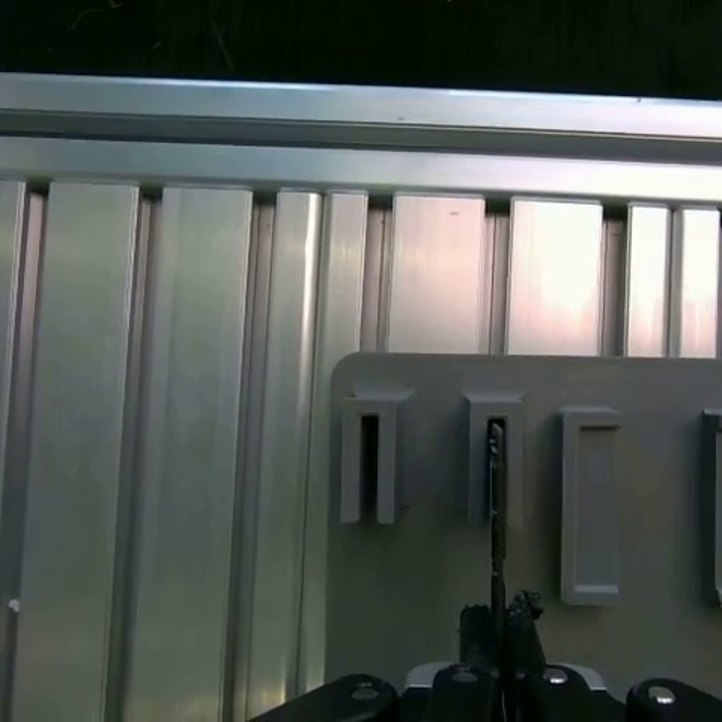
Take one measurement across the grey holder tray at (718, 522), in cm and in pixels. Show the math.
Physical span ≈ 10.4 cm
Edge pixels: (628, 685), (635, 359)
Apparent span = √((635 − 628)² + (685 − 359)²) = 326 px
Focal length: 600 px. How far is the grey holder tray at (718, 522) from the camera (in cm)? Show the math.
Distance from the camera = focal length × physical span / apparent span = 600 × 10.4 / 326 = 19.1 cm
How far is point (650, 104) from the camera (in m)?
0.20
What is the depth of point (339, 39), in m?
1.02
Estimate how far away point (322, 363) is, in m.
0.20
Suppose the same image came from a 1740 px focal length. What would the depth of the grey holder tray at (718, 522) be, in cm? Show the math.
Distance from the camera = focal length × physical span / apparent span = 1740 × 10.4 / 326 = 55.5 cm
